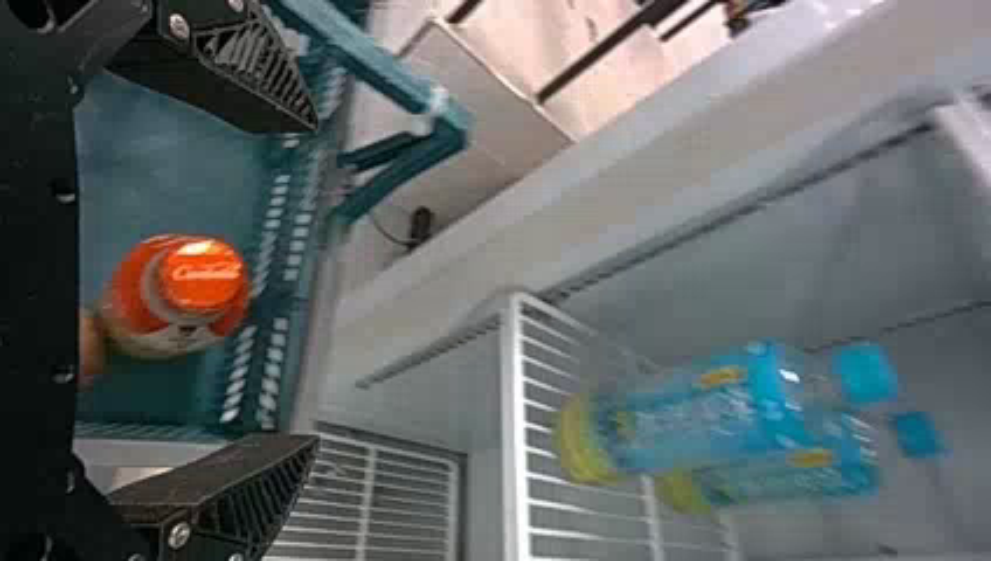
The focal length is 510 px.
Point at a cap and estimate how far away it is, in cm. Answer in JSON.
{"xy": [861, 365], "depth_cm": 26.8}
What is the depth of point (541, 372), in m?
0.419
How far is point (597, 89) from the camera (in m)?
1.565
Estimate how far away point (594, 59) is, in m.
1.190
